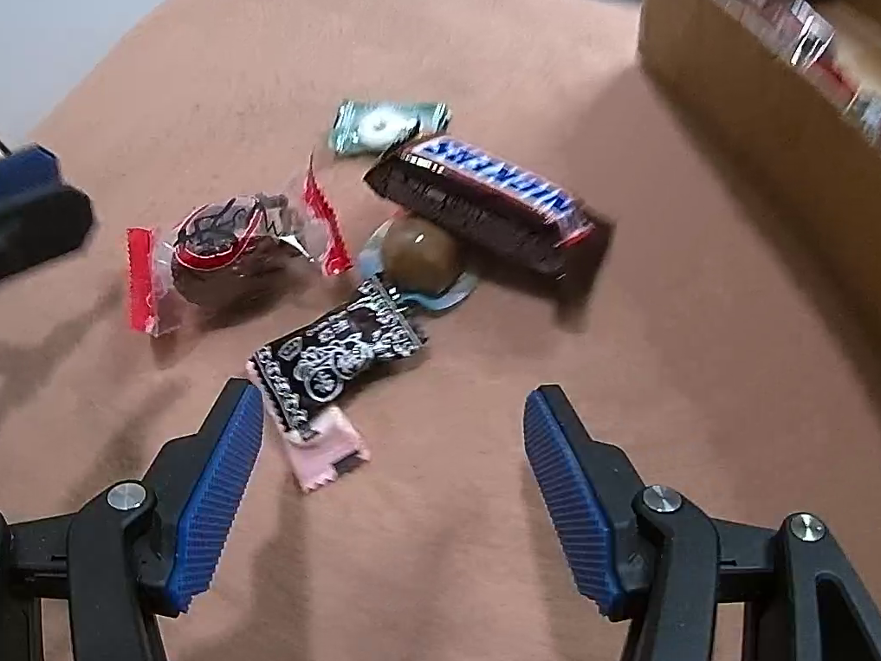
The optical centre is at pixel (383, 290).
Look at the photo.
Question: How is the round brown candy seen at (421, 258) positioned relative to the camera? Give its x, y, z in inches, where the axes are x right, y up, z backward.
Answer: (0.4, 0.0, -6.4)

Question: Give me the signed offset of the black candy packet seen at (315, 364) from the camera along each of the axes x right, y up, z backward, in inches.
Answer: (-0.9, -1.3, -6.1)

